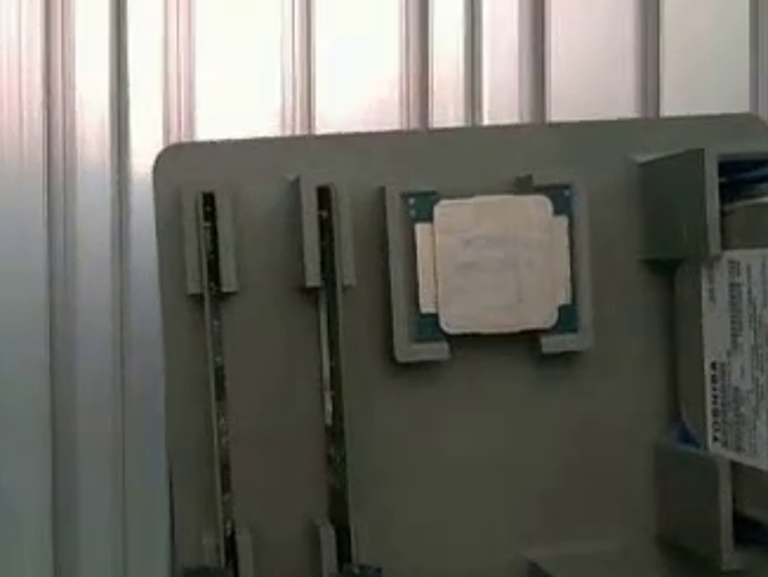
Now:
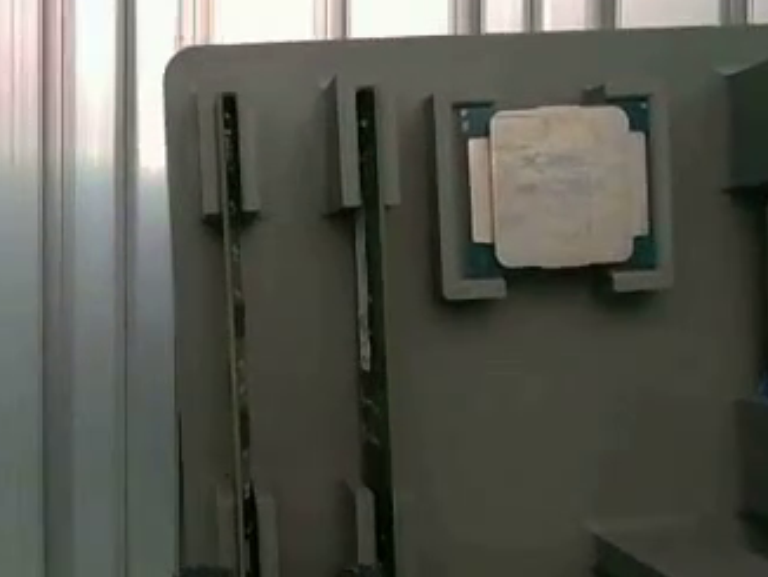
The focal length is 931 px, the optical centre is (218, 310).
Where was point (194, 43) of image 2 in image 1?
[178, 132]
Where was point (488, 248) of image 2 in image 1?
[434, 318]
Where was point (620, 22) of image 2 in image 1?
[550, 105]
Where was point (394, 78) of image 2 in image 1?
[351, 170]
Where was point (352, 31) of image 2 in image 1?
[315, 116]
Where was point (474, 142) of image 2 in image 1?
[420, 226]
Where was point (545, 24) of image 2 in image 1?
[484, 109]
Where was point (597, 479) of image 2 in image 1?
[531, 512]
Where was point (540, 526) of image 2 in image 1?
[483, 554]
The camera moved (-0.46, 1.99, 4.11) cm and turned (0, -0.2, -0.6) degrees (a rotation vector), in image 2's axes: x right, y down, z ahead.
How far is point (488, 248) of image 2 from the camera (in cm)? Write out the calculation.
Same point in image 1: (434, 318)
Lens distortion: small
Corrected for the turn = (434, 318) rotated by (0, 0.2, 0.6) degrees = (437, 320)
Disparity in y = 320 - 248 = 72 px
Pixels from centre = 320 - 310 = 10 px
Depth = (focal length * move down - pixels from centre * move ahead) / disparity = (931 * 1.99 - 10 * 4.11) / 72 = (1852.69 - 41.1) / 72 = 1811.59 / 72 = 25.2 cm
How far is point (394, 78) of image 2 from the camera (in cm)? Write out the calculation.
Same point in image 1: (351, 170)
Lens distortion: small
Corrected for the turn = (351, 170) rotated by (0, 0.2, 0.6) degrees = (356, 171)
Disparity in y = 171 - 78 = 93 px
Pixels from centre = 171 - 310 = -139 px
Depth = (focal length * move down - pixels from centre * move ahead) / disparity = (931 * 1.99 - (-139) * 4.11) / 93 = (1852.69 - (-571.29)) / 93 = 2423.98 / 93 = 26.1 cm
